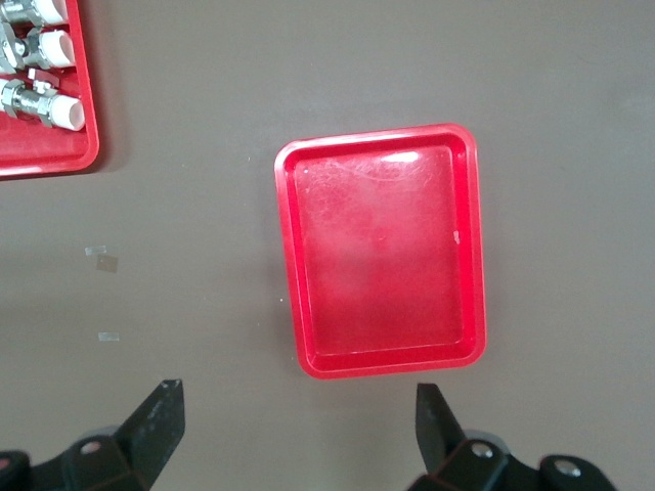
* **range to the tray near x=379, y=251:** 55.9 cm.
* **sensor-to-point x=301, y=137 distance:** 54.0 cm.
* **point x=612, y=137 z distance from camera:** 53.0 cm.
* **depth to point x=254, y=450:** 61.0 cm.
